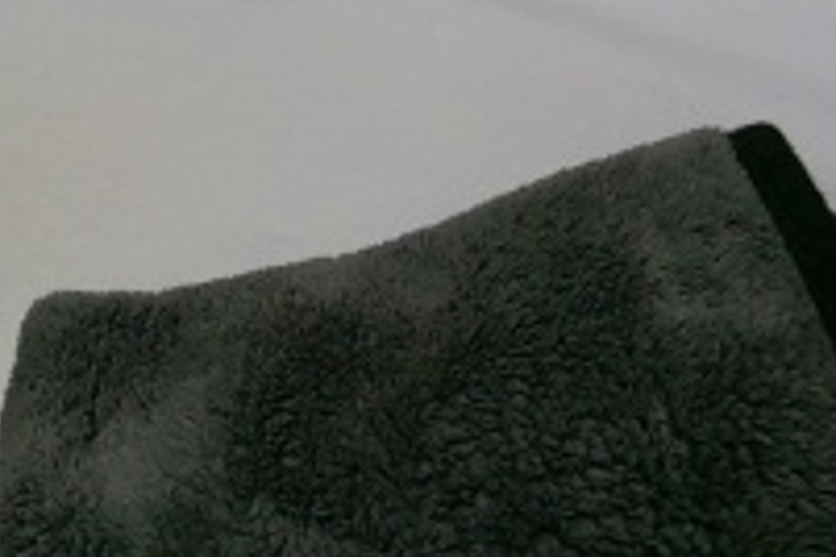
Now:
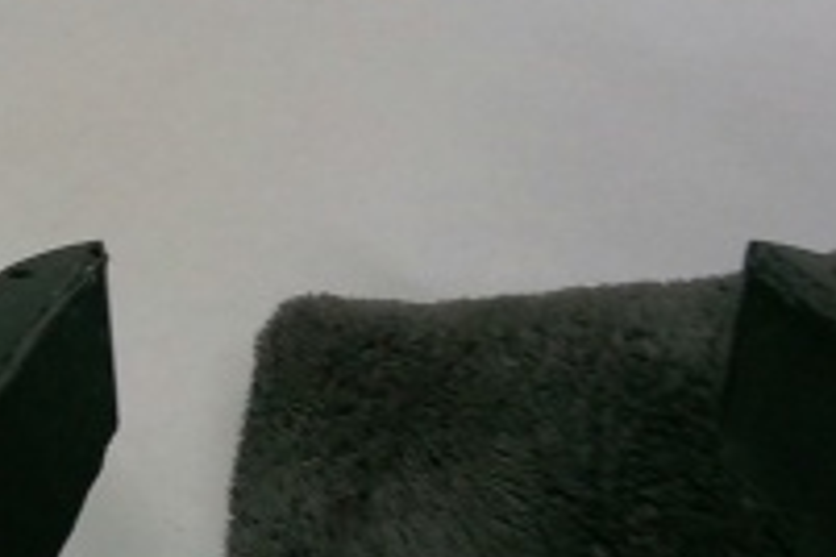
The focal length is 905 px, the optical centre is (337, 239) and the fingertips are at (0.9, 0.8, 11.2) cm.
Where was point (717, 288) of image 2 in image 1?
[366, 253]
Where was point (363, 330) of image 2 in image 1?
[91, 311]
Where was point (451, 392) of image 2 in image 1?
[159, 353]
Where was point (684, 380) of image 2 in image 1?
[318, 319]
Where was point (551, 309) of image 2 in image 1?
[239, 283]
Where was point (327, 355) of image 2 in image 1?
[61, 332]
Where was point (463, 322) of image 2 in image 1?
[175, 301]
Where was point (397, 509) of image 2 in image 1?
[112, 443]
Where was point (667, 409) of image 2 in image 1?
[304, 341]
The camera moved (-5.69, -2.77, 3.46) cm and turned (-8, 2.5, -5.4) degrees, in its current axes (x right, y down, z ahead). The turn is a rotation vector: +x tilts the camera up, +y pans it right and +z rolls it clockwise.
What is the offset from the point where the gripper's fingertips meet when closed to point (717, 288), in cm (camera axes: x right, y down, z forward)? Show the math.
In image 1: (366, 253)
Lens distortion: small
Corrected for the turn = (366, 253) rotated by (8, -2.5, 5.4) degrees = (331, 127)
Parallax in x = 331 - 717 = -386 px
Pixels from centre = 331 - 337 = -6 px
Depth = (focal length * move right - pixels from centre * move ahead) / parallax = (905 * (-5.69) - (-6) * 3.46) / (-386) = (-5149.45 - (-20.76)) / (-386) = -5128.69 / (-386) = 13.3 cm
Right of the camera = (x - centre x) * depth / focal length = (717 - 337) * 13.3 / 905 = 5.6 cm
Down from the camera = (y - centre y) * depth / focal length = (288 - 239) * 13.3 / 905 = 0.7 cm
Offset = (right, down, depth) - fingertips = (5.6, 0.7, 13.3) - (0.9, 0.8, 11.2) = (4.7, -0.1, 2.1) cm
Would closing now pinch that exact spot? no
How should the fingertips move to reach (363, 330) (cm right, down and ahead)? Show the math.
In image 1: (91, 311)
Lens distortion: small
Corrected for the turn = (91, 311) rotated by (8, -2.5, 5.4) degrees = (48, 159)
Parallax in x = 48 - 363 = -315 px
Pixels from centre = 48 - 337 = -289 px
Depth = (focal length * move right - pixels from centre * move ahead) / parallax = (905 * (-5.69) - (-289) * 3.46) / (-315) = (-5149.45 - (-999.94)) / (-315) = -4149.51 / (-315) = 13.2 cm
Right of the camera = (x - centre x) * depth / focal length = (363 - 337) * 13.2 / 905 = 0.4 cm
Down from the camera = (y - centre y) * depth / focal length = (330 - 239) * 13.2 / 905 = 1.3 cm
Offset = (right, down, depth) - fingertips = (0.4, 1.3, 13.2) - (0.9, 0.8, 11.2) = (-0.5, 0.5, 2.0) cm
Would closing now pinch that exact spot? no
